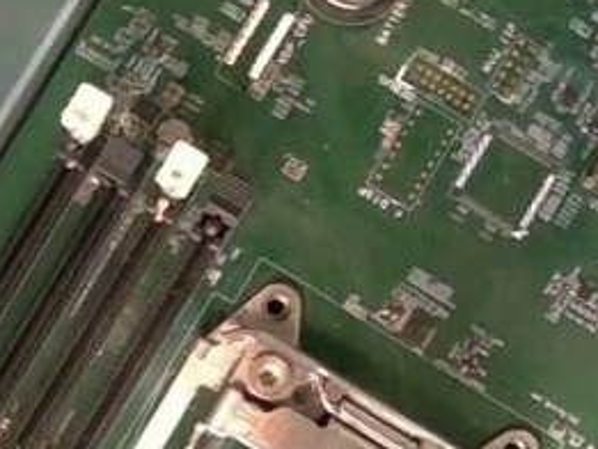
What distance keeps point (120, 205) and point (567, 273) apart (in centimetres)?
9.0

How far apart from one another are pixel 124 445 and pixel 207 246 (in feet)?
0.141

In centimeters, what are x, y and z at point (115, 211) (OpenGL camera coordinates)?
(-3.6, 0.2, -17.4)

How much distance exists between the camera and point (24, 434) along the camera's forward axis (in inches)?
6.78

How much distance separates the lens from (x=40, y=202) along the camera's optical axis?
0.571 feet

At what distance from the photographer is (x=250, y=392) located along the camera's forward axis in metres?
0.174

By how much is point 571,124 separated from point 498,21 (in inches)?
1.00

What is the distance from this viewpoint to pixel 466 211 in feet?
0.613

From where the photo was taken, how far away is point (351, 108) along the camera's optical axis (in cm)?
18.6

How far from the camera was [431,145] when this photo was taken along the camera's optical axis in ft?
0.613

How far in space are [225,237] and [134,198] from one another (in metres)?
0.020

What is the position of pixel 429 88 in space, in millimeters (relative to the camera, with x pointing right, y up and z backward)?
(26, 27, -188)

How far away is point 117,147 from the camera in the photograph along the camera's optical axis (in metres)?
0.161

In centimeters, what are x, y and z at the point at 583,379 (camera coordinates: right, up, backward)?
(5.6, -3.1, -18.7)

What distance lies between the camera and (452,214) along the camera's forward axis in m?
0.186

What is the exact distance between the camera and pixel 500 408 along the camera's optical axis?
185mm

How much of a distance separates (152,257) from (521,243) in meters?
0.074
